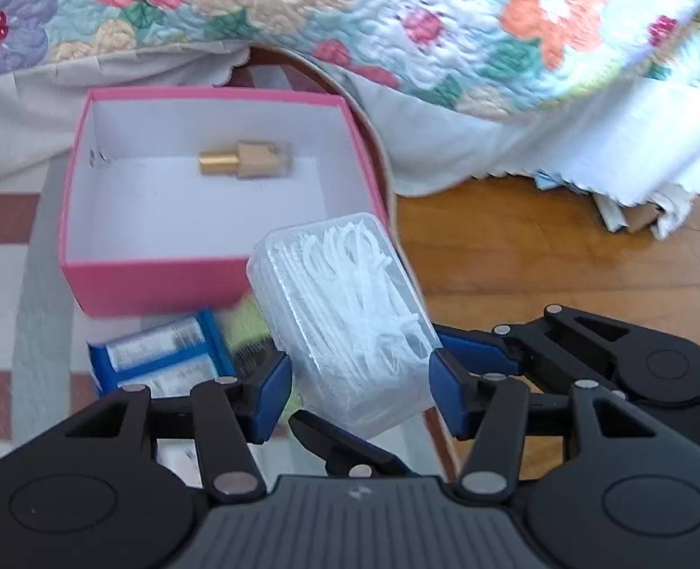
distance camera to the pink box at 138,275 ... 29.7 cm.
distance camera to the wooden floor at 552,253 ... 65.0 cm.
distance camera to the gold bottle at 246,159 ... 45.5 cm.
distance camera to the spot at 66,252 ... 27.1 cm.
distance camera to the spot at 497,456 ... 6.7 cm.
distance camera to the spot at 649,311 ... 70.4 cm.
